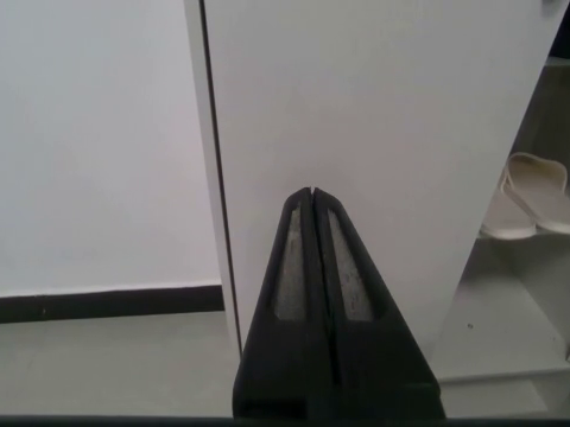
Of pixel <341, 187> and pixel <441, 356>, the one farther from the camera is pixel <441, 356>.
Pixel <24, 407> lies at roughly 74.1 centimetres from the camera.
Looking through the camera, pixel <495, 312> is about 73.8 centimetres away.
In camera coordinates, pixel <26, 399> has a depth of 76.3 centimetres.
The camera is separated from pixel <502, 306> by 74.7 centimetres.
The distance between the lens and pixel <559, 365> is 65.3 centimetres.
